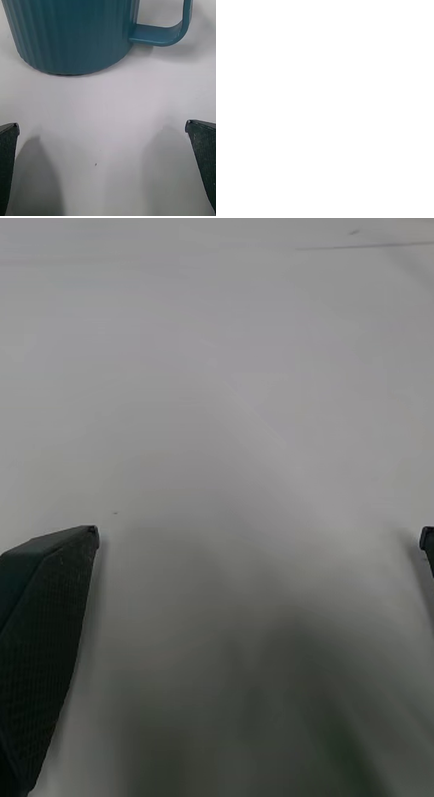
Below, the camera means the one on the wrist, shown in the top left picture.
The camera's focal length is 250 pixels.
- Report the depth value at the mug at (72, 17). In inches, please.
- 4.5 in.
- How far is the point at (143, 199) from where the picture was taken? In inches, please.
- Maybe 3.8 in.
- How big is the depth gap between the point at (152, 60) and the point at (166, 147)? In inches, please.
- It's 1.7 in deeper.
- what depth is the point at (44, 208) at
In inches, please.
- That's 3.5 in.
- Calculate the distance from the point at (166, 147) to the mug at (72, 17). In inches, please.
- My estimate is 2.8 in.
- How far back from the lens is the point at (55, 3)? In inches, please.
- Close to 4.2 in.
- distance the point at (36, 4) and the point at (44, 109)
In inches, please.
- Close to 1.9 in.
